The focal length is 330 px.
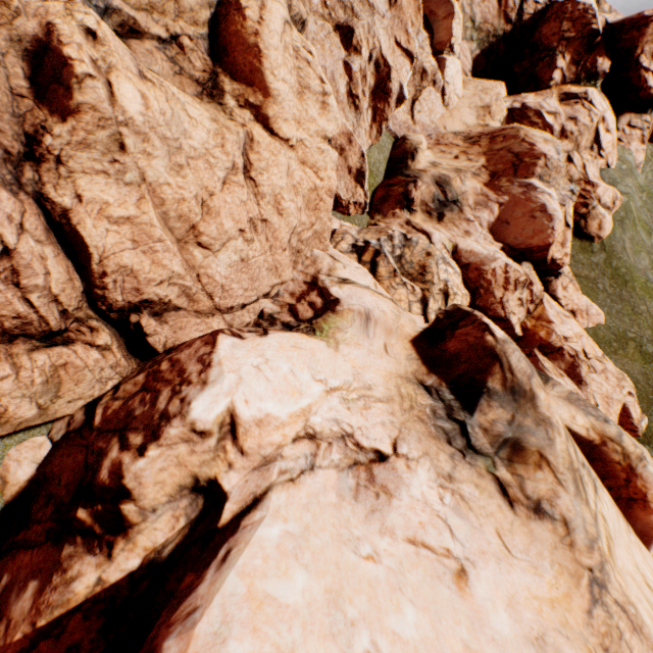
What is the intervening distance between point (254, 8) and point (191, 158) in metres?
3.38

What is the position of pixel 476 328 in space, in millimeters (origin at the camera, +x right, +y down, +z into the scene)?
(3810, 39, 8266)

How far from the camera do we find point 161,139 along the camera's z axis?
588 cm

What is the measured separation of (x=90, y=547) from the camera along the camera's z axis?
414cm

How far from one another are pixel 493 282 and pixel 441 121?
8.66 m

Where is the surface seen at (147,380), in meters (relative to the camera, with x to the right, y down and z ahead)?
(-3.08, 0.92, 5.61)

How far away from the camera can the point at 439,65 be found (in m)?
14.4

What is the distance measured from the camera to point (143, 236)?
5.98 m

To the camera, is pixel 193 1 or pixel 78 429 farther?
pixel 193 1

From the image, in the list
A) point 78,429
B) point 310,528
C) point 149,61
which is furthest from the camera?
point 149,61

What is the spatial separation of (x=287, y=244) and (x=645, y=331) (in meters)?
15.7

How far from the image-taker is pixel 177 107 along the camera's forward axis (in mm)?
6020

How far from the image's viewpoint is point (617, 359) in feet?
42.7

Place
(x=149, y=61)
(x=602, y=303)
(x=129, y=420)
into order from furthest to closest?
(x=602, y=303) > (x=149, y=61) > (x=129, y=420)

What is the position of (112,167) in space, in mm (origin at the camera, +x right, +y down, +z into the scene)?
(-3672, -2726, 5609)

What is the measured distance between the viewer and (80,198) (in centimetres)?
549

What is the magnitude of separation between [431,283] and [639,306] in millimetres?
11589

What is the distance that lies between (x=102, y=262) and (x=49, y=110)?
2360mm

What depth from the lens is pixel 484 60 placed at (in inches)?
779

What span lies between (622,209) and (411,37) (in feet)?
43.3

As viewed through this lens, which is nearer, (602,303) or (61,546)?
(61,546)

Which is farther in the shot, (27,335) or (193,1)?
(193,1)

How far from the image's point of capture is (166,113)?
583 cm
